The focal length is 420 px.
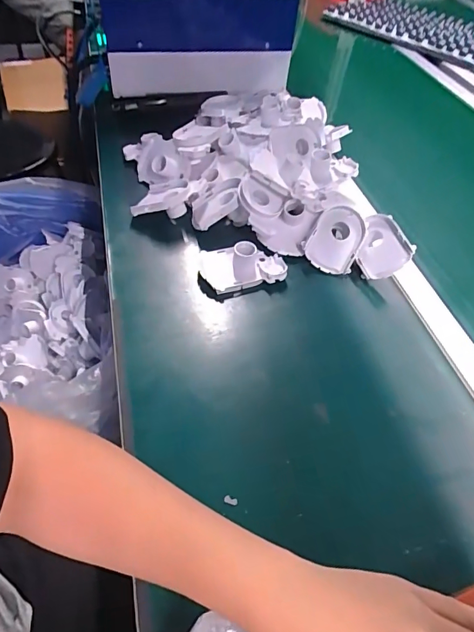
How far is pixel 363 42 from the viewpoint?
1167 mm

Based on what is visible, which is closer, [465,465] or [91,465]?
[91,465]

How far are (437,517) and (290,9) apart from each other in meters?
0.779

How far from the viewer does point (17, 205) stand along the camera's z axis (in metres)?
0.783

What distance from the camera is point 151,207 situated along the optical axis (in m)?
0.547

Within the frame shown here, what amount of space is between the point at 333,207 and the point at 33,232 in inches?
23.54

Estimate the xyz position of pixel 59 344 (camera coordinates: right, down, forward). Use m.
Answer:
(-0.297, 0.047, 0.707)

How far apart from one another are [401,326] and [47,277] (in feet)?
2.125

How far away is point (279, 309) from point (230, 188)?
184 millimetres

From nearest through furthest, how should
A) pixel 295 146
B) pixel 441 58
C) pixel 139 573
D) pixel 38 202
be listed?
pixel 139 573 < pixel 295 146 < pixel 38 202 < pixel 441 58

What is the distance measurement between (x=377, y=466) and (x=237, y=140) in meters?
0.464

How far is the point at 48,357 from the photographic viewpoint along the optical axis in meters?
0.711

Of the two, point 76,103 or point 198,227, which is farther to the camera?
point 76,103

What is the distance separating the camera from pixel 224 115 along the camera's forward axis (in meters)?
0.628

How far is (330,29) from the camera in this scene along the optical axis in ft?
3.959

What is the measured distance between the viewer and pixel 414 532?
347 mm

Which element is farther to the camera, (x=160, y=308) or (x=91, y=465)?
(x=160, y=308)

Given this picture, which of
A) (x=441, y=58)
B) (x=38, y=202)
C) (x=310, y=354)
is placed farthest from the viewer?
(x=441, y=58)

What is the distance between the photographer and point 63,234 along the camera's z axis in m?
0.848

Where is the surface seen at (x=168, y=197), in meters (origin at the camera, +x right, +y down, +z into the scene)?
(-0.090, -0.154, 0.552)

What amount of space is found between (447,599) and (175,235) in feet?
1.570

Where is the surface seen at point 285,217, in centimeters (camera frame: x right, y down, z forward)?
(6.2, -12.6, 54.1)

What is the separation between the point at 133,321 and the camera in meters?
0.450
